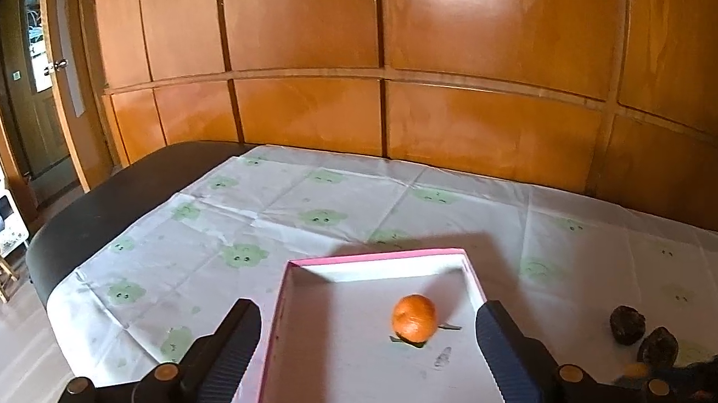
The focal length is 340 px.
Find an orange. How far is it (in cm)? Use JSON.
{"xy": [414, 317], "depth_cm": 26.5}
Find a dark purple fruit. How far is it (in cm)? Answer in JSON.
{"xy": [627, 322], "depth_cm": 24.4}
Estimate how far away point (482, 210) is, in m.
0.452
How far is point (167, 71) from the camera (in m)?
0.762
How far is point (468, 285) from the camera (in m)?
0.322
